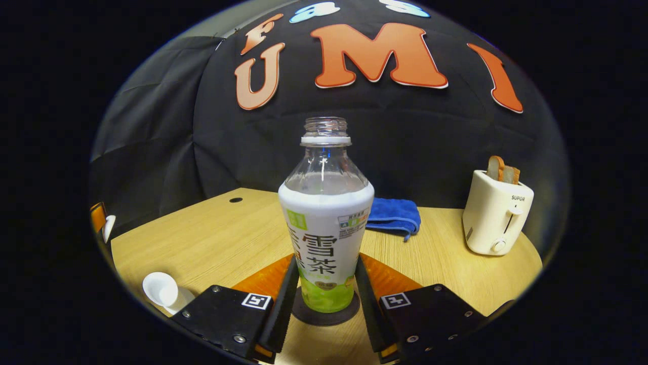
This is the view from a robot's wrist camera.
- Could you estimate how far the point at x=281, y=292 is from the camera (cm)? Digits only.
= 7.8
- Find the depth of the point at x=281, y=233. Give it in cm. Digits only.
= 32.1
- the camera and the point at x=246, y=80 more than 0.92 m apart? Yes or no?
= No.
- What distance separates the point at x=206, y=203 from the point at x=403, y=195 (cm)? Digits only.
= 67.2
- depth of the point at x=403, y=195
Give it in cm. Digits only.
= 38.3
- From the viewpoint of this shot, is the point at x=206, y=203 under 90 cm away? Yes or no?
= Yes.
